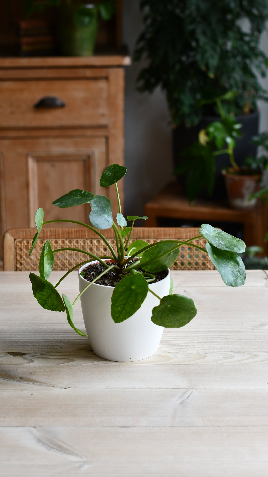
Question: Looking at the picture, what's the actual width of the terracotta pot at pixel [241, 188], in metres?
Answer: Somewhere near 0.15 meters.

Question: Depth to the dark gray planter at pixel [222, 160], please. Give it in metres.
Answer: That's 2.39 meters.

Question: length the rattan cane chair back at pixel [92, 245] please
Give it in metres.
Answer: I'd say 0.41 meters.

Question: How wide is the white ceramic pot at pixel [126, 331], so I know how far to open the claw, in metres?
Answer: The white ceramic pot at pixel [126, 331]: about 0.14 meters.

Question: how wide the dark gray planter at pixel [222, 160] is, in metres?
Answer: Maybe 0.31 meters.

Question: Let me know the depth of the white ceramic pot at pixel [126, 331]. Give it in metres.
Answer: Roughly 1.07 meters.

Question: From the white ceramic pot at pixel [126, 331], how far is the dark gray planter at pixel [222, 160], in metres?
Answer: About 1.41 meters.

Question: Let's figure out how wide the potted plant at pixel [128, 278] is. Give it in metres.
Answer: Something like 0.32 meters.

